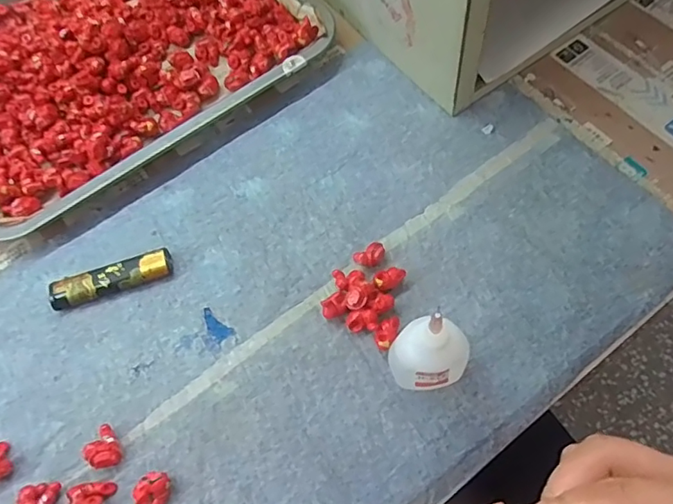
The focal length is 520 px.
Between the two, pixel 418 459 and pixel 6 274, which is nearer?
pixel 418 459

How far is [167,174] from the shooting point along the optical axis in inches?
15.78

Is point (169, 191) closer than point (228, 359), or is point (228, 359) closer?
point (228, 359)

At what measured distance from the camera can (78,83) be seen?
407mm

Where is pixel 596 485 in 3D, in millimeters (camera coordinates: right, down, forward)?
(106, 95, 205)

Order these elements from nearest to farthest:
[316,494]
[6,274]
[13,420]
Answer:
[316,494] → [13,420] → [6,274]

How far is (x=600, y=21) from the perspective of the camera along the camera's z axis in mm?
422

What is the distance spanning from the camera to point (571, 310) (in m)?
0.32

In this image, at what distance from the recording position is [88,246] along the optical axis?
1.244 ft

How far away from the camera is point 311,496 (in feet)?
0.97

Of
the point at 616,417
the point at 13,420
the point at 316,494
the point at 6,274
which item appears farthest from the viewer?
the point at 616,417

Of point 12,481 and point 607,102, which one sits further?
point 607,102

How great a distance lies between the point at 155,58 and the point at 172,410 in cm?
29.3

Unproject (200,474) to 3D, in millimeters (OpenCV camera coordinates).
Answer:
(-79, 130, 306)

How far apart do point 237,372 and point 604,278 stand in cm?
24.5

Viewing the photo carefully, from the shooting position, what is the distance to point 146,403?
0.33 meters

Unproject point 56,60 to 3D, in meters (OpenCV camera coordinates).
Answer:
(-0.224, -0.154, 0.427)

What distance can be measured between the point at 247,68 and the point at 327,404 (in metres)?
0.27

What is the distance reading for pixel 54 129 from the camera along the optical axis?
1.316 feet

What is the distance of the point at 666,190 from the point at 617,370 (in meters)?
0.74

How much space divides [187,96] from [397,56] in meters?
0.17

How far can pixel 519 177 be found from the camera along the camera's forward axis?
0.37 meters

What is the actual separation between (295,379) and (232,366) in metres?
0.04
